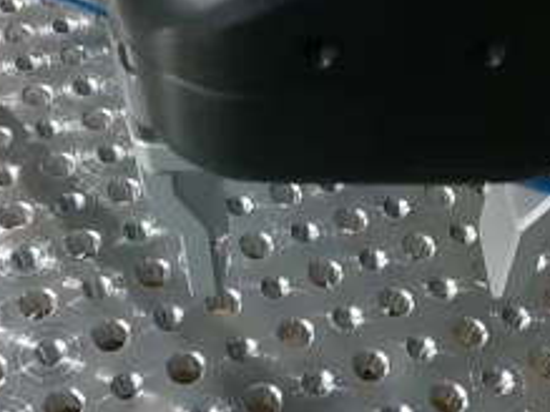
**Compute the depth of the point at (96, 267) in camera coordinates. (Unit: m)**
0.196 m, roughly.

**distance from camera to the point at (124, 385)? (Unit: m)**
Its depth is about 0.178 m.

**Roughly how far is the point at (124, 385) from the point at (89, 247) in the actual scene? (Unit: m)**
Roughly 0.041 m.

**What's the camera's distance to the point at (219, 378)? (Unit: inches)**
Roughly 7.1 in from the viewpoint.

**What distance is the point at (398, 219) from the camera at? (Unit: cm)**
That's 21.4 cm.

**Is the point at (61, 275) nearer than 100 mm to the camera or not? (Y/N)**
N

